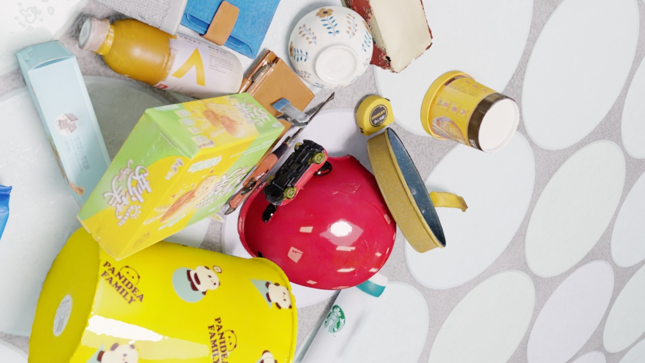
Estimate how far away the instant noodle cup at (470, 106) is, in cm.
95.6
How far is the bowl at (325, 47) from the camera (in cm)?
77.2
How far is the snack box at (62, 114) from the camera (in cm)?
64.2
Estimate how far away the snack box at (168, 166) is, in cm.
66.0
